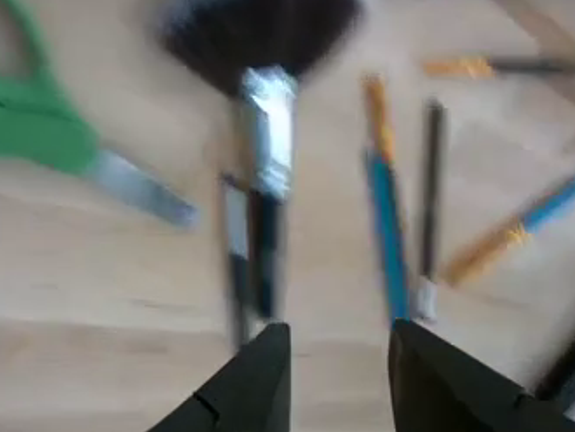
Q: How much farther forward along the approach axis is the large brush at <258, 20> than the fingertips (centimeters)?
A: 9.3 centimeters.
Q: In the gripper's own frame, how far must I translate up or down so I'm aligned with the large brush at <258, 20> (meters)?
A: Up: 0.062 meters.
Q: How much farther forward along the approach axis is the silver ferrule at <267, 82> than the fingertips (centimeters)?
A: 9.8 centimeters.
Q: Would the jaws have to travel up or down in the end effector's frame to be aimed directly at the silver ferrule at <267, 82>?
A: Up.
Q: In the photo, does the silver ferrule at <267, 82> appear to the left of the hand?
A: Yes.
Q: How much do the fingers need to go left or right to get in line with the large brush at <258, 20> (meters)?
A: Left: 0.020 meters.
